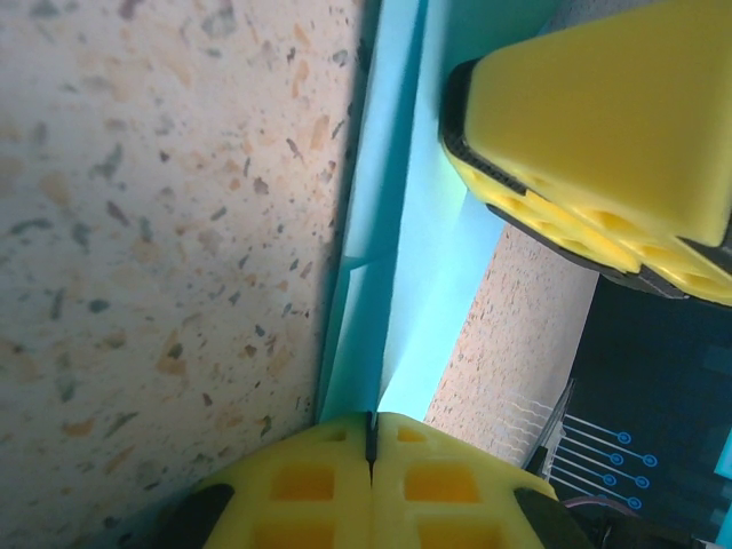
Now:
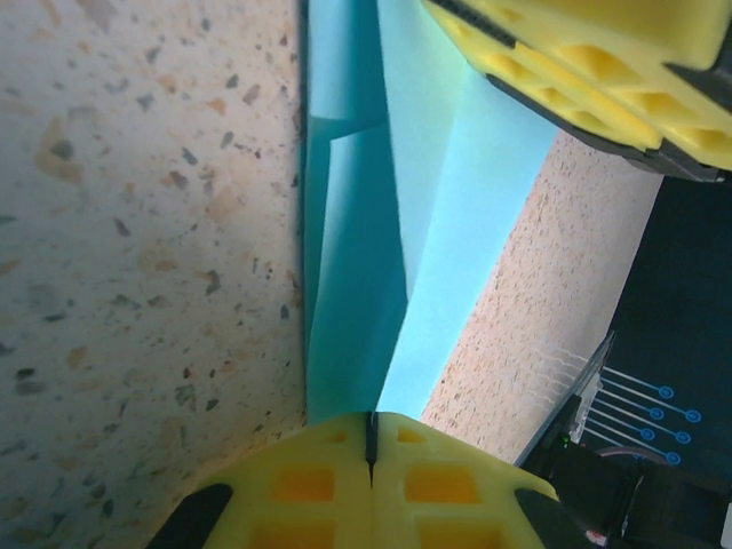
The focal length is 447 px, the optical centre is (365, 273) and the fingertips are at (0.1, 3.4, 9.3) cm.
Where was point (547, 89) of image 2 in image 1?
[544, 222]
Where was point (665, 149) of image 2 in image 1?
[643, 273]
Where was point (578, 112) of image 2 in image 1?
[568, 240]
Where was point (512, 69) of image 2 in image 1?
[513, 204]
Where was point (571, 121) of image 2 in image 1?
[558, 243]
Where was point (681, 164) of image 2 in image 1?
[655, 285]
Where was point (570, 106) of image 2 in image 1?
[561, 235]
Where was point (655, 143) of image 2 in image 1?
[635, 268]
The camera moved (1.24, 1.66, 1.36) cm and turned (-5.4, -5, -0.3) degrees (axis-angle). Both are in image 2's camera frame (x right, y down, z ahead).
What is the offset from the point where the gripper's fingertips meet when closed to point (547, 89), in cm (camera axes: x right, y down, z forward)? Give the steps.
In image 1: (544, 222)
Lens distortion: small
Corrected for the turn = (544, 222) rotated by (5.4, 5, 0.3) degrees = (595, 177)
Shift in y = 177 - 89 = 88 px
Pixels from centre = 177 - 273 = -96 px
Depth = (focal length × move down - pixels from centre × move ahead) / shift = (447 × 1.66 - (-96) × 1.36) / 88 = (742.02 - (-130.56)) / 88 = 872.58 / 88 = 9.9 cm
Right of the camera = (x - centre x) × depth / focal length = (547 - 365) × 9.9 / 447 = 4.0 cm
Down from the camera = (y - centre y) × depth / focal length = (89 - 273) × 9.9 / 447 = -4.1 cm
From the fingertips = (right, down, depth) - fingertips = (4.0, -4.1, 9.9) - (0.1, 3.4, 9.3) = (3.9, -7.5, 0.6) cm
Between the fingers? no
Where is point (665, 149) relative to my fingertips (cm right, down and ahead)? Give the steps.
In image 1: (643, 273)
Lens distortion: small
Corrected for the turn = (643, 273) rotated by (5.4, 5, 0.3) degrees = (702, 231)
Shift in y = 231 - 149 = 82 px
Pixels from centre = 231 - 273 = -42 px
Depth = (focal length × move down - pixels from centre × move ahead) / shift = (447 × 1.66 - (-42) × 1.36) / 82 = (742.02 - (-57.12)) / 82 = 799.14 / 82 = 9.7 cm
Right of the camera = (x - centre x) × depth / focal length = (665 - 365) × 9.7 / 447 = 6.5 cm
Down from the camera = (y - centre y) × depth / focal length = (149 - 273) × 9.7 / 447 = -2.7 cm
From the fingertips = (right, down, depth) - fingertips = (6.5, -2.7, 9.7) - (0.1, 3.4, 9.3) = (6.4, -6.1, 0.4) cm
Between the fingers? no
